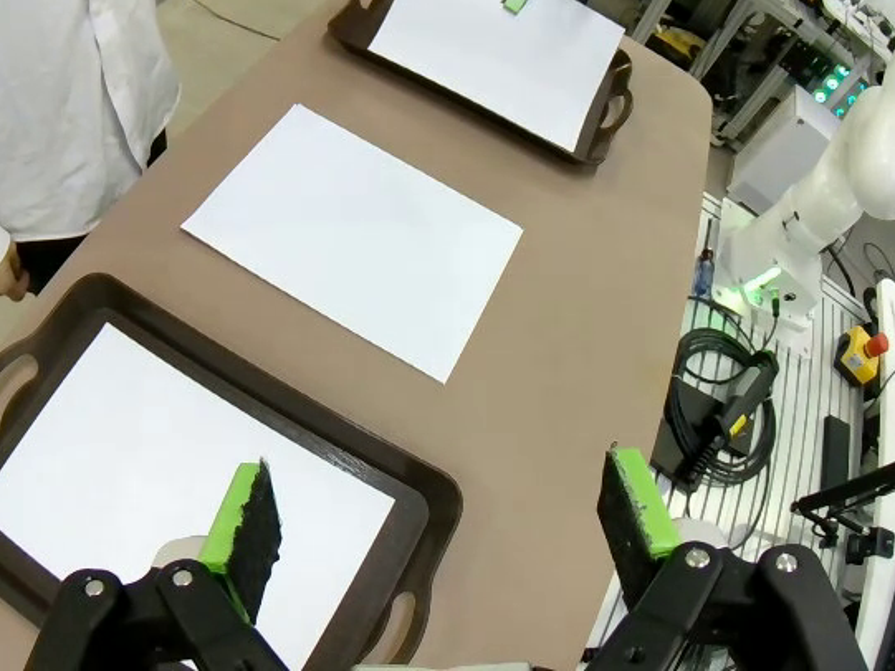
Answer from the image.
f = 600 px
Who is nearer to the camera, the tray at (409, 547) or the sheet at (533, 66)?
tray
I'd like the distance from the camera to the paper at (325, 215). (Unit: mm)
606
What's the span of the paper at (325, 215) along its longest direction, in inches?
11.6
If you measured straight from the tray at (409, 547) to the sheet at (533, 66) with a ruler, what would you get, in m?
0.608
